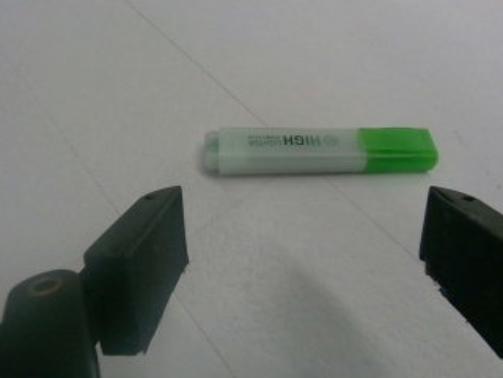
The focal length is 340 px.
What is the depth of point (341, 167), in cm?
17.7
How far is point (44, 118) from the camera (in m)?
0.191
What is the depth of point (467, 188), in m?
0.185
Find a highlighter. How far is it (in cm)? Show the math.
Pixel: (321, 150)
Endpoints: (201, 151), (437, 151)
Apparent size = 437 - 201 = 236 px
Physical size ≈ 12.2 cm
Distance = focal length · physical size / apparent size = 340 · 12.2 / 236 = 17.6 cm
